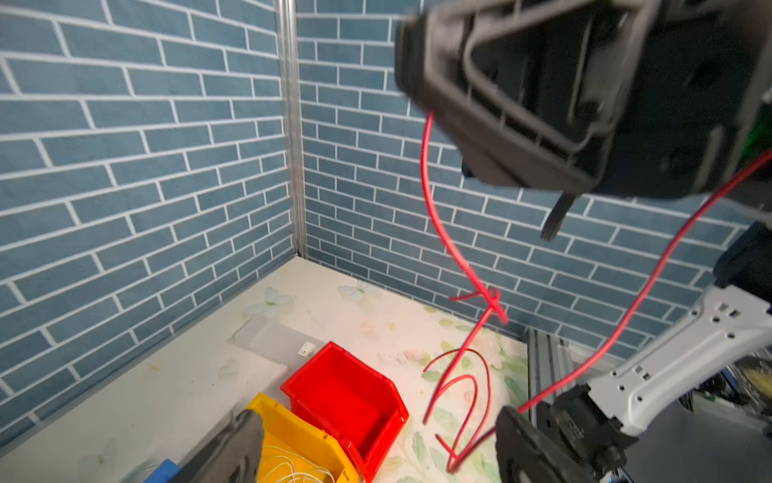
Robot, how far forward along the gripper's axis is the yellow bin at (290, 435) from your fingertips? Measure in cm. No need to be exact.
Counting only the direction the gripper points, the yellow bin at (290, 435) is ahead of the jaw tips by 18 cm.

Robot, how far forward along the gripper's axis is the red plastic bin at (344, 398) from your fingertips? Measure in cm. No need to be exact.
Counting only the direction the gripper points, the red plastic bin at (344, 398) is ahead of the jaw tips by 27 cm.

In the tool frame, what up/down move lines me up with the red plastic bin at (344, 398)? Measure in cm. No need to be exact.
The up/down offset of the red plastic bin at (344, 398) from the tool axis, in the gripper's frame, is 35 cm down.

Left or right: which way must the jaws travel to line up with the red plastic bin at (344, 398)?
To reach the red plastic bin at (344, 398), the hand has to go left.

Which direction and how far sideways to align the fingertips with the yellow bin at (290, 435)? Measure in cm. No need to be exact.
Lining my fingers up with the yellow bin at (290, 435) takes a sideways move of 13 cm left.

